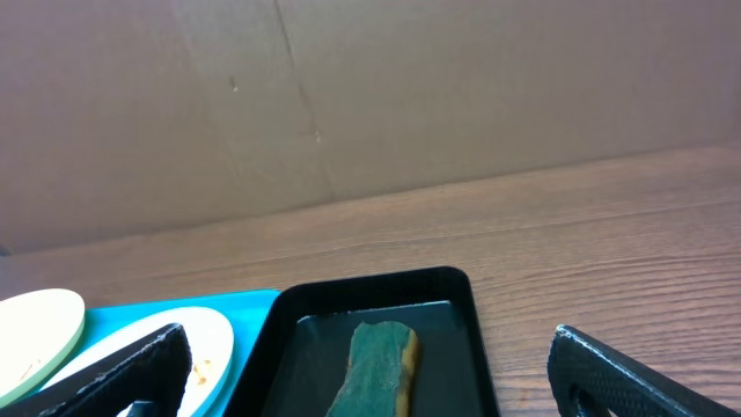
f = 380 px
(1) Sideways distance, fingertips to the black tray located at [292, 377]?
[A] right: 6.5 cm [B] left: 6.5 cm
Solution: B
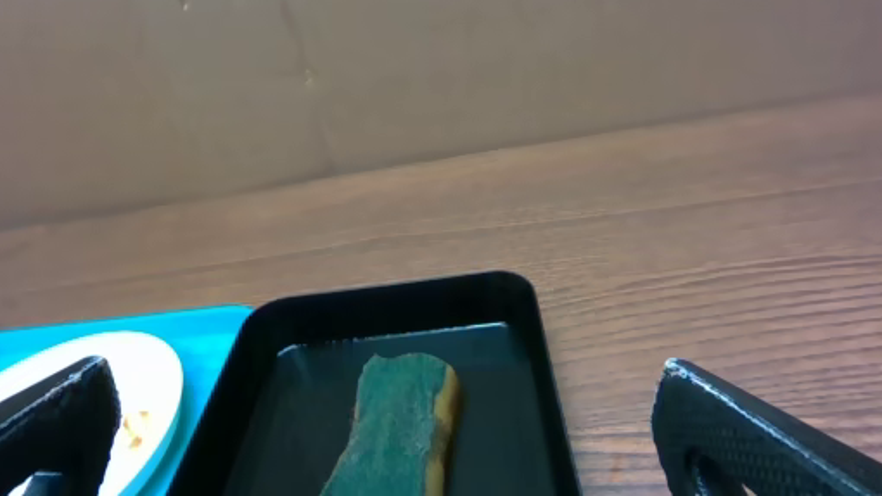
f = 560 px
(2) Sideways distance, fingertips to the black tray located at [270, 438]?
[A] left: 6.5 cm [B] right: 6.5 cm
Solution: A
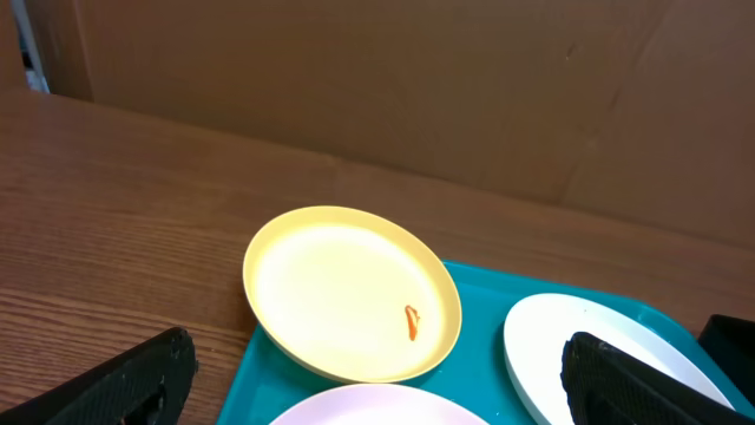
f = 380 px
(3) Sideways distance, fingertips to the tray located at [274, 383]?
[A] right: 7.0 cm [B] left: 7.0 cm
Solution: B
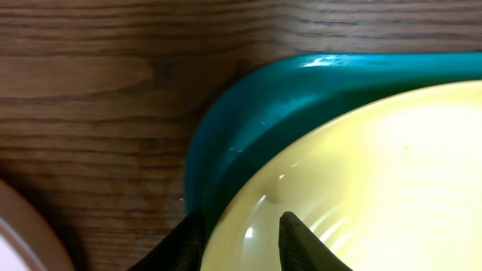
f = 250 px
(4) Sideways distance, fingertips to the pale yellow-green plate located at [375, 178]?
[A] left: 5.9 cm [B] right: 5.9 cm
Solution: B
